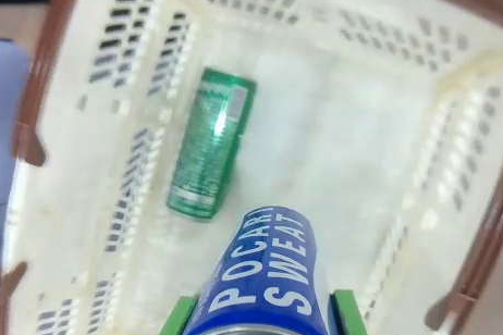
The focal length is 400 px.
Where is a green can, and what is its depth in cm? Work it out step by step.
Position in the image: (208, 144)
Opposite edges: (190, 215), (231, 74)
Size in pixels = sqrt((231 - 190)**2 + (215 - 74)**2) = 147 px
True size ~ 12.3 cm
Distance from the camera = focal length * true size / size in pixels = 400 * 12.3 / 147 = 33.5 cm
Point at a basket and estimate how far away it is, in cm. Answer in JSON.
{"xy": [497, 195], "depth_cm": 14.1}
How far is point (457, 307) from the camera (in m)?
0.151
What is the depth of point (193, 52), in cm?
35.7
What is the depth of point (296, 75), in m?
0.345
